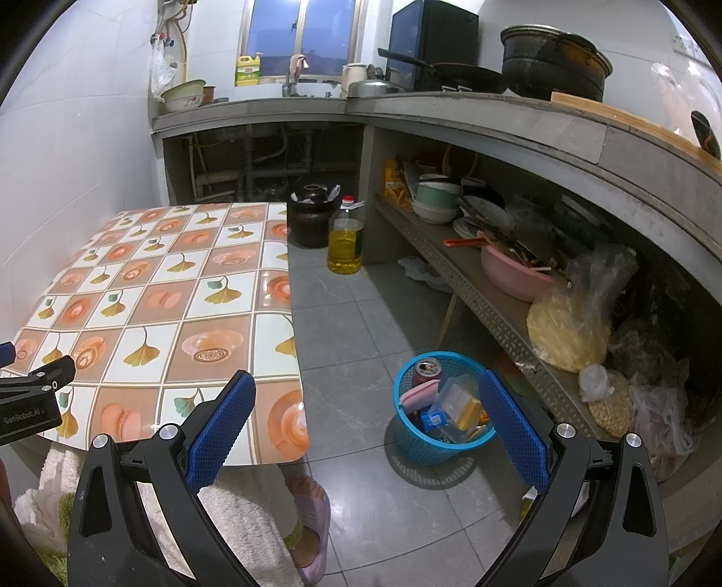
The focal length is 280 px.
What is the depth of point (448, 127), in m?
0.468
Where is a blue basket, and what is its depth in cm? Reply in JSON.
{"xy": [414, 445], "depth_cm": 51.5}
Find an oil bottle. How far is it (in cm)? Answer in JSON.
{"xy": [347, 223], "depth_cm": 113.8}
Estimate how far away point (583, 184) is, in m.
0.250
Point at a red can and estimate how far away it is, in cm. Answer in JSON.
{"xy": [427, 370], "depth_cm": 56.8}
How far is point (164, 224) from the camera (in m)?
0.497
